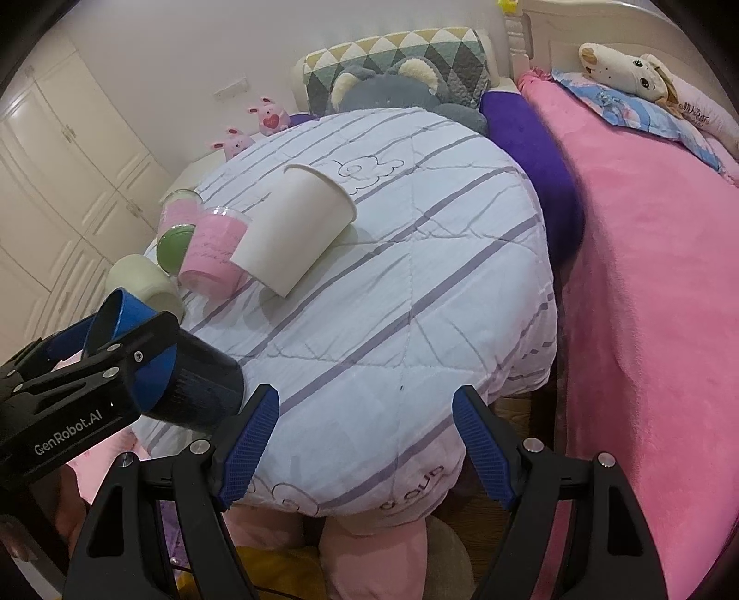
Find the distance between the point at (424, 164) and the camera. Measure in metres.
approx. 0.253m
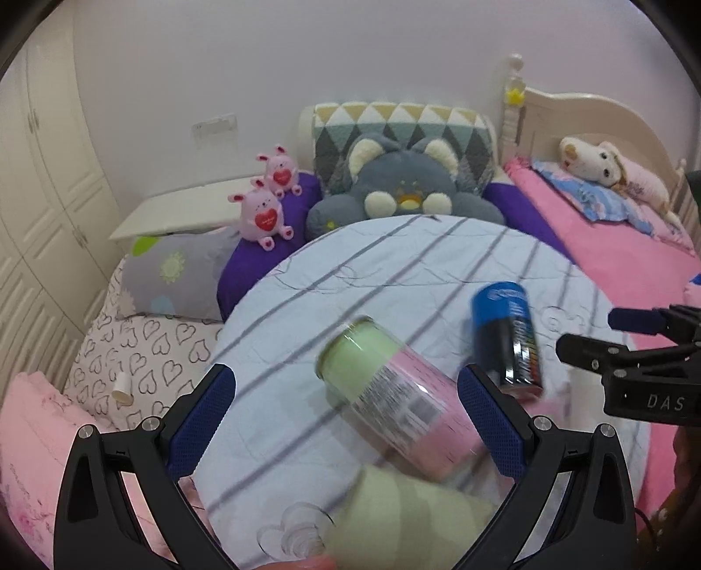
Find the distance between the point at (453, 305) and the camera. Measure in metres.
approx. 0.289m
